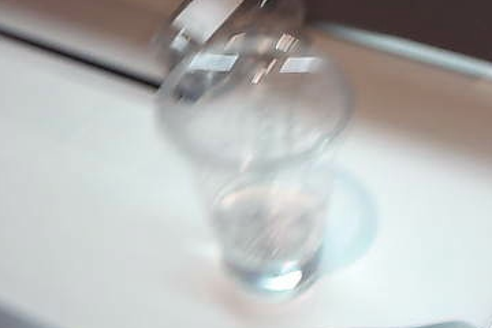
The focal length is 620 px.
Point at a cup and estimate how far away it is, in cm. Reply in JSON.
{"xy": [256, 105], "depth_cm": 29.7}
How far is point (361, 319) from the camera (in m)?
0.384
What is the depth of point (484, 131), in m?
0.496
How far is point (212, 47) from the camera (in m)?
0.322
